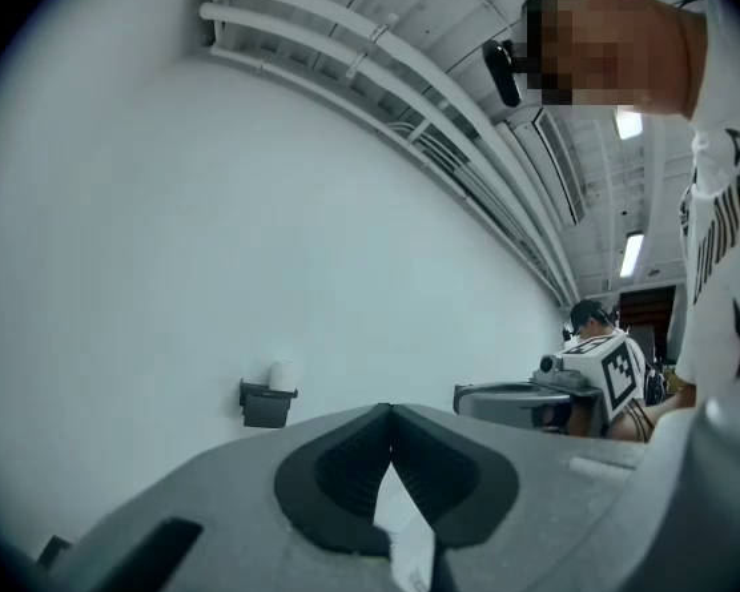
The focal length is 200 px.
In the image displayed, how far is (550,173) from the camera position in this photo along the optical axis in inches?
38.35

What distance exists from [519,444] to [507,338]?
74.73 inches

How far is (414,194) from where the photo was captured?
1139 mm

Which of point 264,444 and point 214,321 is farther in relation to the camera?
point 214,321

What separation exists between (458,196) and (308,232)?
3.974ft

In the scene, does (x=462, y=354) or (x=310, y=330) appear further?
(x=462, y=354)

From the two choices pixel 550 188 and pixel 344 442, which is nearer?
pixel 344 442

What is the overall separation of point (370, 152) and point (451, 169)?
2.034 feet

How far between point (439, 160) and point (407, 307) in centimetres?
105.0

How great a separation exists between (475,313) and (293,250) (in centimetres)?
120.4

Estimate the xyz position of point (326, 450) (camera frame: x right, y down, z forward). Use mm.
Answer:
(-17, 56, 61)

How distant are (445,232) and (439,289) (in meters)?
0.403

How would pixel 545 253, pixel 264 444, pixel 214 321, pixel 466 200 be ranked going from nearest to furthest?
pixel 264 444 < pixel 214 321 < pixel 466 200 < pixel 545 253

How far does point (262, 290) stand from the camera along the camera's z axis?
0.682 metres

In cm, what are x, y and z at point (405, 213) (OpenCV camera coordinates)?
(19.1, -46.6, 107.8)

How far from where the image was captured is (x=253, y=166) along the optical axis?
0.704 meters

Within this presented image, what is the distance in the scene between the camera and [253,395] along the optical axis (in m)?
0.512

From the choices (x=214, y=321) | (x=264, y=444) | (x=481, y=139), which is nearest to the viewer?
(x=264, y=444)

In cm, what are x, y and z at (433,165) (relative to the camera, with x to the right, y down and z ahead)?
(38.5, -84.3, 113.2)

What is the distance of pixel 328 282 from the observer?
80.8 centimetres

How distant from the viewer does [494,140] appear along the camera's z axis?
876 mm

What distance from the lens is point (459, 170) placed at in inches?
47.88

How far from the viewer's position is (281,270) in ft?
2.379
